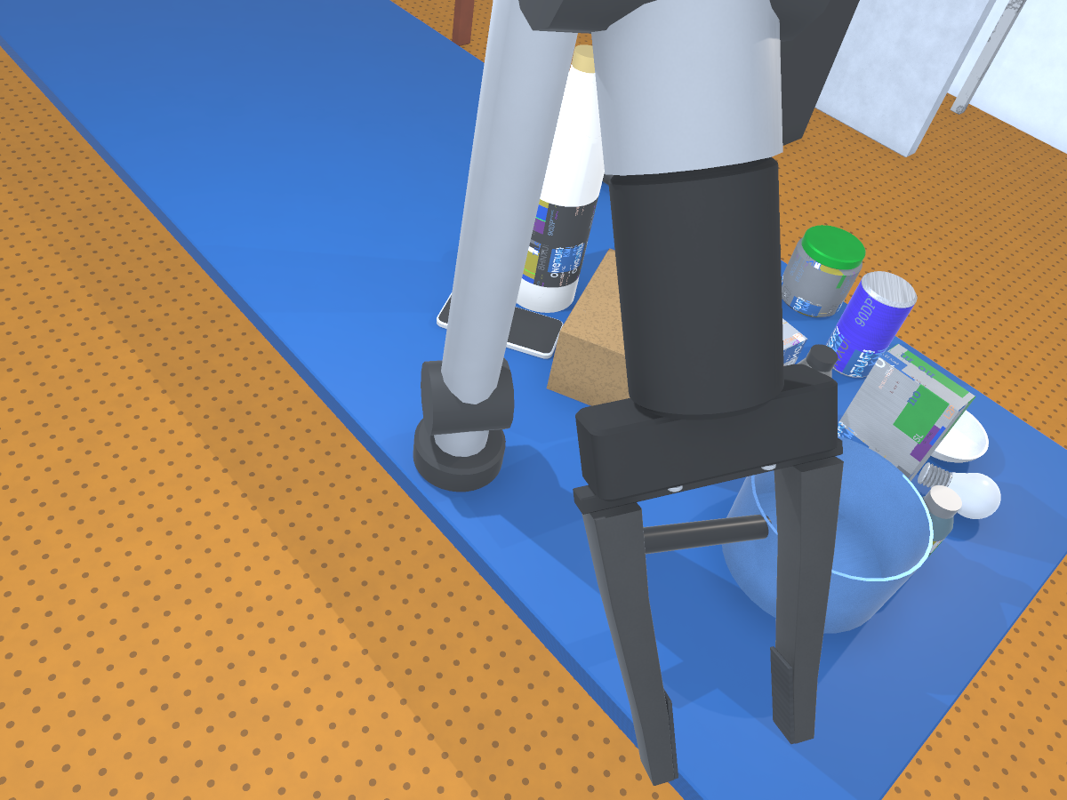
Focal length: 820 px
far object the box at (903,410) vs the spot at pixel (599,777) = spot at pixel (599,777)
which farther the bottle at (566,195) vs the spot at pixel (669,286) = bottle at (566,195)
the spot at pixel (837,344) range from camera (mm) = 1019
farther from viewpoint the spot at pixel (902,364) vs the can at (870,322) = can at (870,322)
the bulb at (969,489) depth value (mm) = 870
